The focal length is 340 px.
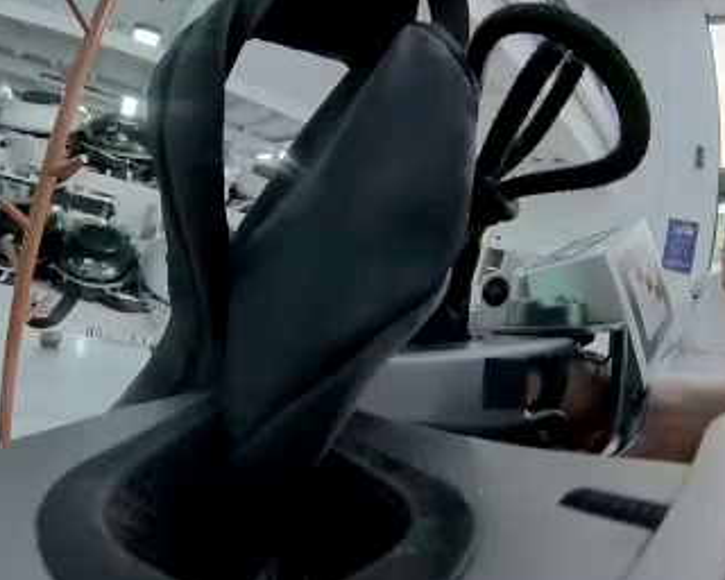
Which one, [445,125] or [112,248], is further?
[112,248]

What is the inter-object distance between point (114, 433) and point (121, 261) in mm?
1216

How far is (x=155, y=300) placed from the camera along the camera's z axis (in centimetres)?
106.0

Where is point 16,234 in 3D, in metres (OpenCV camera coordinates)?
(-1.104, -0.141, 0.742)

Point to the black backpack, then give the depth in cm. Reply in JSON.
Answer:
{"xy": [316, 243], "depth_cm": 8.7}

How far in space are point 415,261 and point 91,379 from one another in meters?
1.54

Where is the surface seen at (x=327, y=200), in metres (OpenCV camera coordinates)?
(-0.008, -0.023, 0.087)

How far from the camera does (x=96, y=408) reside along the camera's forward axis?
3.275 feet

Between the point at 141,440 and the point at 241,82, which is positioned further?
the point at 241,82

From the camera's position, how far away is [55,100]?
0.70 metres

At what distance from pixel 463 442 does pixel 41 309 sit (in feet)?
3.65

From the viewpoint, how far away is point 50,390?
0.94 m

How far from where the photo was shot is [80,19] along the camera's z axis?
0.36 meters

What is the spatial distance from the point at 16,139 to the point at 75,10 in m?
0.54

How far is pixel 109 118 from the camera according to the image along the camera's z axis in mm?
838

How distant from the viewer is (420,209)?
3.52 inches

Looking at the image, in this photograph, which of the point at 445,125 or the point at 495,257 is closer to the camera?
the point at 445,125

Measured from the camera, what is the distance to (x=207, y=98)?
77 mm
